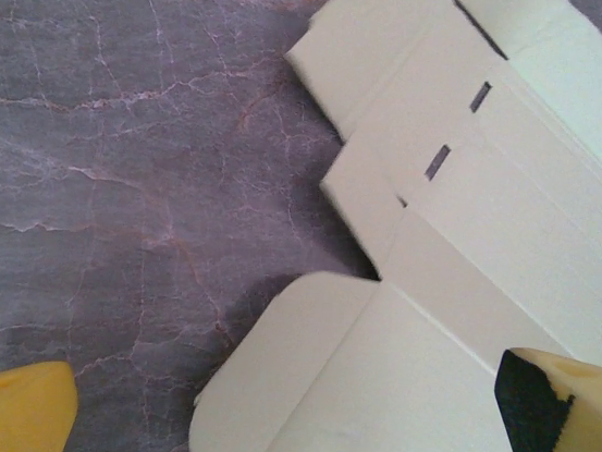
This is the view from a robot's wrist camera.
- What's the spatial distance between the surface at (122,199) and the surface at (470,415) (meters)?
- About 0.167 metres, straight-line.
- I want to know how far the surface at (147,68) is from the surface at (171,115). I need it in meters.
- Around 0.020 metres.
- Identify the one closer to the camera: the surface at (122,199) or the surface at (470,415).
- The surface at (122,199) is in front.
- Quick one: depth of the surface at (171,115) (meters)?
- I'd say 0.158 metres.
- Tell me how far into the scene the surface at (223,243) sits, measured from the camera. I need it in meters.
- Its depth is about 0.159 metres.
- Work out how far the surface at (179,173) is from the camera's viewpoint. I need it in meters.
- I'd estimate 0.156 metres.
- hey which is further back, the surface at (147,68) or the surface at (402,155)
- The surface at (402,155) is deeper.
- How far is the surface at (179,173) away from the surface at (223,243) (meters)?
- ~0.031 metres
